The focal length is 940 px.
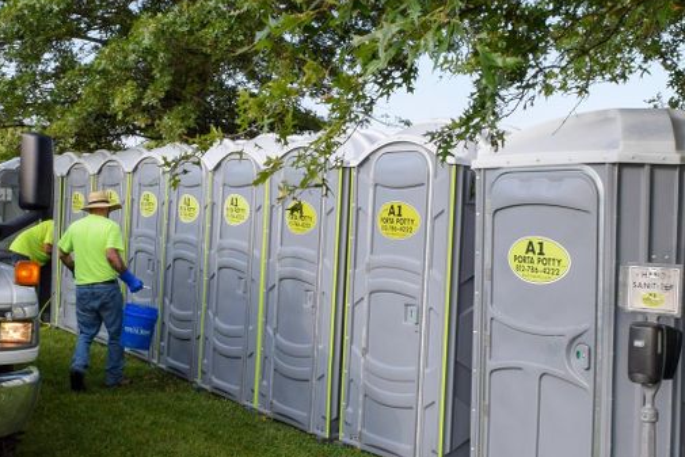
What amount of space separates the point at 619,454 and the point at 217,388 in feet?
14.9

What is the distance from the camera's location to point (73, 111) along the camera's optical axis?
43.9 feet

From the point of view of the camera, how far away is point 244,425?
290 inches

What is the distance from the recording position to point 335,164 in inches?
257

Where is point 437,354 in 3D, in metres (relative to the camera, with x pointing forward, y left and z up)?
(5.98, -0.61, -0.81)

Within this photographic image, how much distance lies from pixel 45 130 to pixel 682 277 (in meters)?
11.9

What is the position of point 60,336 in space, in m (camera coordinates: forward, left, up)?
(12.07, 3.63, -1.40)

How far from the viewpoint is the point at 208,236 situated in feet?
28.6

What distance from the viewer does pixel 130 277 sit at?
8.69 m

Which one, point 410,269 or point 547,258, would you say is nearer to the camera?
point 547,258

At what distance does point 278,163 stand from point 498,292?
154 centimetres

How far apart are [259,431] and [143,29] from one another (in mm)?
6818

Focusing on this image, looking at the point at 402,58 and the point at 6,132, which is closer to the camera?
the point at 402,58

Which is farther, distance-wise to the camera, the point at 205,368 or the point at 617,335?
the point at 205,368

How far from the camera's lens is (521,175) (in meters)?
5.27

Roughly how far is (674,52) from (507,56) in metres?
3.78

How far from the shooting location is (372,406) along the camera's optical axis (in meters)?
6.52

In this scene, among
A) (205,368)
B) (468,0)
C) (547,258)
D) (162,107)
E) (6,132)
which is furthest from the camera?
(6,132)

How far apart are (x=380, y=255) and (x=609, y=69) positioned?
6.89 feet

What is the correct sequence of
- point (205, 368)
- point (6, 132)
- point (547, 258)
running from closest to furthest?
point (547, 258), point (205, 368), point (6, 132)

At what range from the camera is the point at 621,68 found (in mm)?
6140

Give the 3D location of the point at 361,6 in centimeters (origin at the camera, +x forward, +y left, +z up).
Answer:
(435, -9, 103)

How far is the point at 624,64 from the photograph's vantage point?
6.04m
